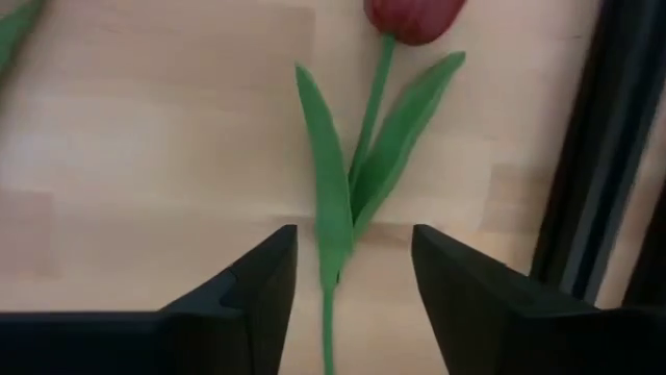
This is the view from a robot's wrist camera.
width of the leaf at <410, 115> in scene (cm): 1.6
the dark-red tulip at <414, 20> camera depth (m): 0.132
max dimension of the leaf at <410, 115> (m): 0.079
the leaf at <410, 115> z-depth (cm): 14.7
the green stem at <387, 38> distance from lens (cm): 14.0
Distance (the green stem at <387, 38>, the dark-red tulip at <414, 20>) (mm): 13
